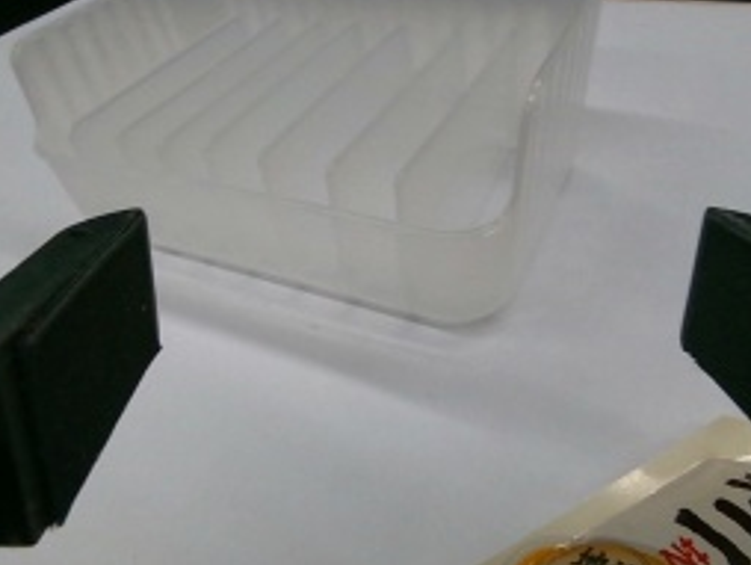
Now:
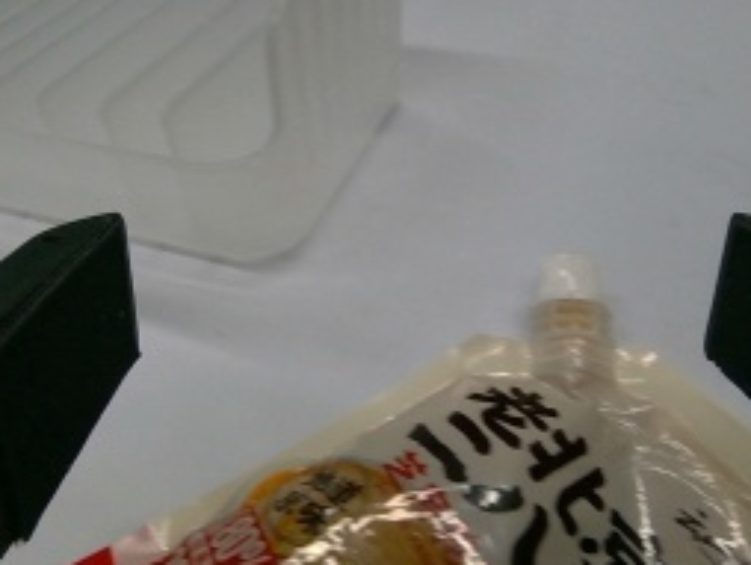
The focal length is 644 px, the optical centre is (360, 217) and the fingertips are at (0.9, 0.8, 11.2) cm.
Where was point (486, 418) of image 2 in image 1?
out of view
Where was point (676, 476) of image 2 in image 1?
out of view
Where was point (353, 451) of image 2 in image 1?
[614, 531]
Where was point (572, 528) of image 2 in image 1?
out of view
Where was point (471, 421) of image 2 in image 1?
[742, 510]
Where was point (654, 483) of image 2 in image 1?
out of view
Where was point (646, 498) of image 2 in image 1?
out of view
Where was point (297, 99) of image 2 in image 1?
[529, 171]
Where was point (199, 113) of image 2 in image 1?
[424, 180]
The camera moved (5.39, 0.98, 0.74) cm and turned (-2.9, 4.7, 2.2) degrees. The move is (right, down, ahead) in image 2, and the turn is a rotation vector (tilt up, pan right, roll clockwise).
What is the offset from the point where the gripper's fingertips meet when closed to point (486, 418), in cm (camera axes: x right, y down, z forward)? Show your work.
In image 1: out of view, so can't triangulate
Depth by eye ≈ 15.6 cm
Right of the camera = (x - centre x) * depth / focal length = (486 - 360) * 15.6 / 644 = 3.1 cm
Down from the camera = (y - centre y) * depth / focal length = (418 - 217) * 15.6 / 644 = 4.9 cm
Offset = (right, down, depth) - fingertips = (3.1, 4.9, 15.6) - (0.9, 0.8, 11.2) = (2.2, 4.1, 4.4) cm
Is that point where the fingertips would close? no
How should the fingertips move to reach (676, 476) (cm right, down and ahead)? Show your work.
In image 1: out of view, so can't triangulate
Depth by eye ≈ 14.7 cm
Right of the camera = (x - centre x) * depth / focal length = (676 - 360) * 14.7 / 644 = 7.2 cm
Down from the camera = (y - centre y) * depth / focal length = (476 - 217) * 14.7 / 644 = 5.9 cm
Offset = (right, down, depth) - fingertips = (7.2, 5.9, 14.7) - (0.9, 0.8, 11.2) = (6.3, 5.1, 3.5) cm
Is that point where the fingertips would close? no
